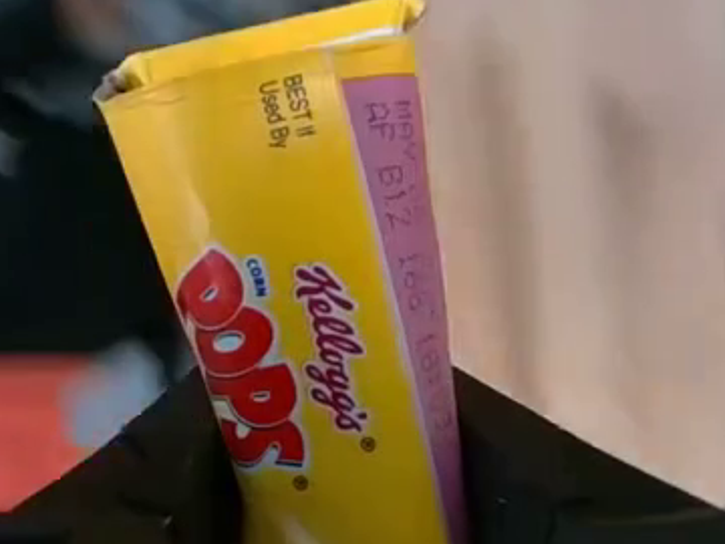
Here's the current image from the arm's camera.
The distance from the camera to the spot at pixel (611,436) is 0.304 m.
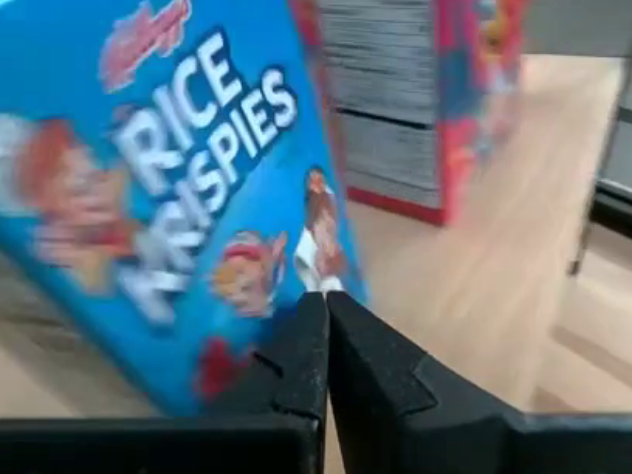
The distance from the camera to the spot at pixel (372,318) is 0.092 m.
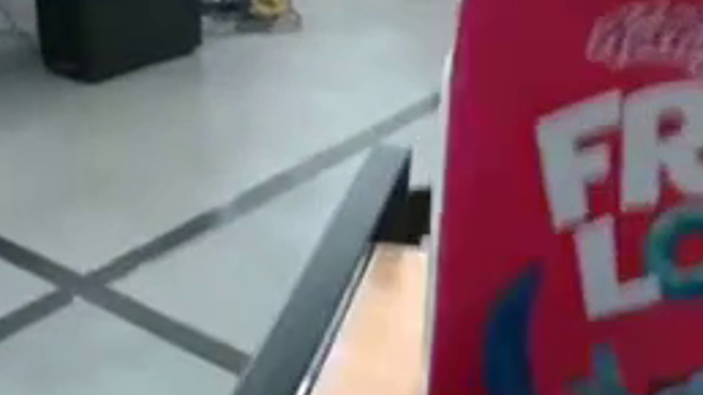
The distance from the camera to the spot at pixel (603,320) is 0.092 m.
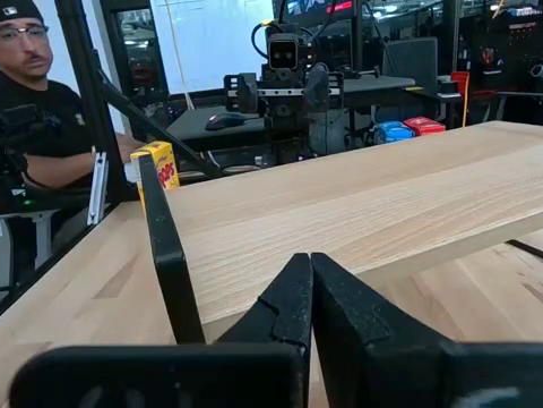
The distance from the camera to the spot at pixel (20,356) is 0.407 m.
